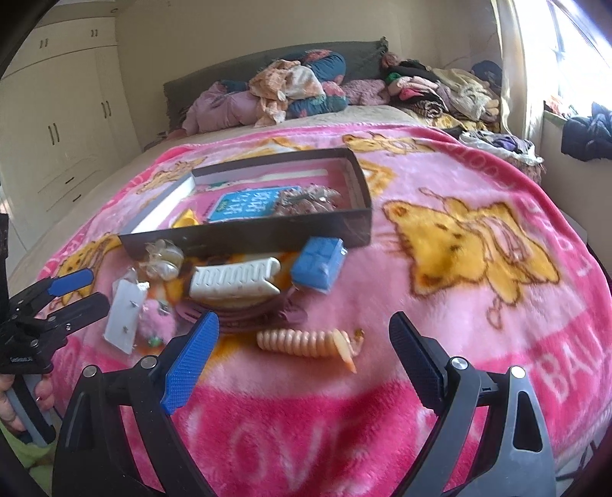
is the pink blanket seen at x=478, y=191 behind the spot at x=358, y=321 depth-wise yes
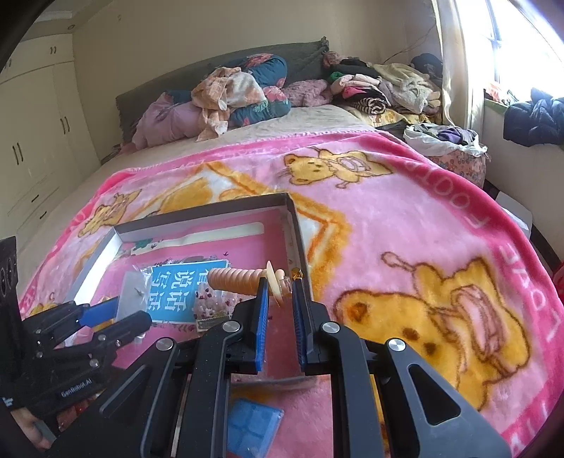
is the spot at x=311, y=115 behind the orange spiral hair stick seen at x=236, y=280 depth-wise yes
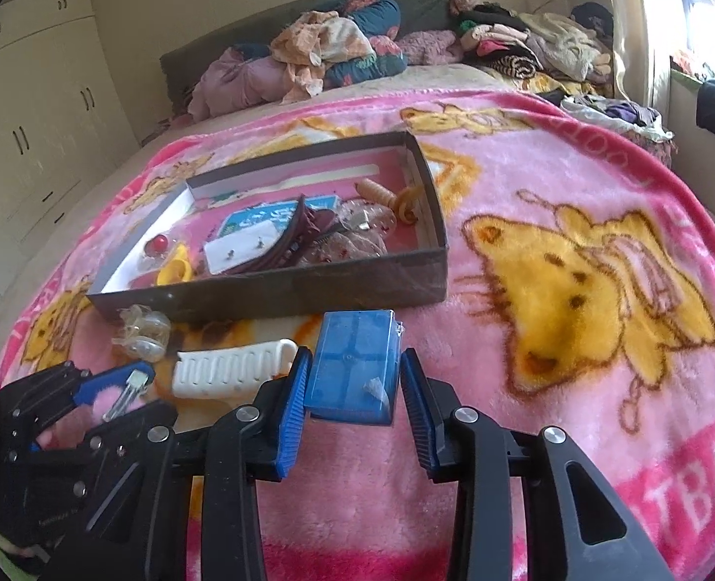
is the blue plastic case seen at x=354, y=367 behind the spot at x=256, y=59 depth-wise no
